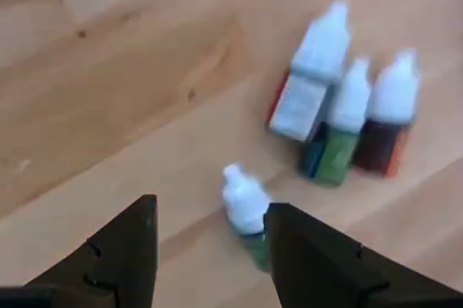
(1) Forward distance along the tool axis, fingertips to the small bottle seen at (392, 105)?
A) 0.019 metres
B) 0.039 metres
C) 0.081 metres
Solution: B) 0.039 metres
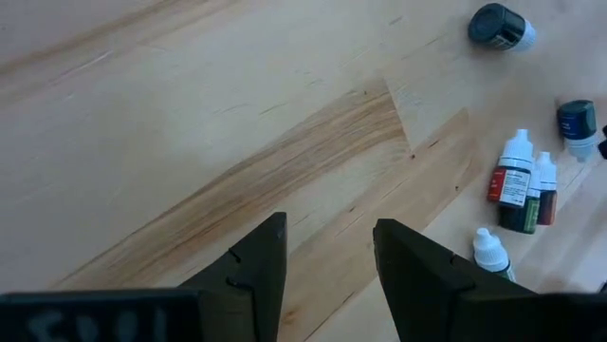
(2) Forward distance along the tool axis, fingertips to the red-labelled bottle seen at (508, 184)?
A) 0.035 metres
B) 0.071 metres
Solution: B) 0.071 metres
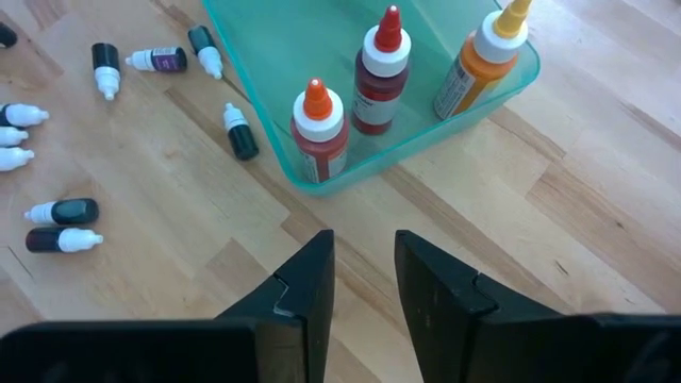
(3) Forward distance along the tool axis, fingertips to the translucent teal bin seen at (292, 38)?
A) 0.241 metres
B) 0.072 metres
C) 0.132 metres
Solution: A) 0.241 metres
